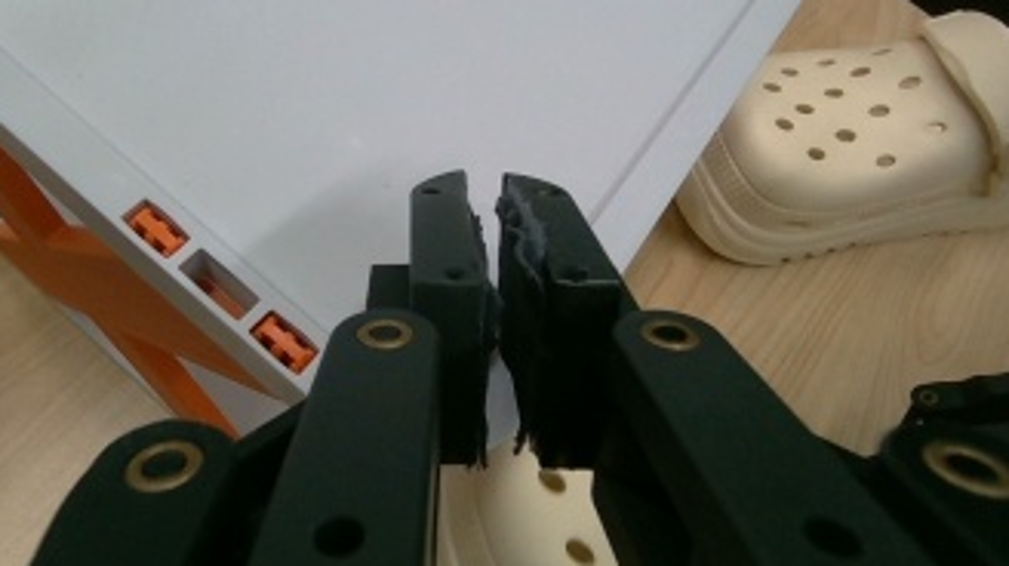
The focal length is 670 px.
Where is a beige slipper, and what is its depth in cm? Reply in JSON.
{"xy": [887, 143], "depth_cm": 30.3}
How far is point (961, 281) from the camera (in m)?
0.37
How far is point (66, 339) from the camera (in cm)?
25.4
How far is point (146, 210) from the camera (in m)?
0.09
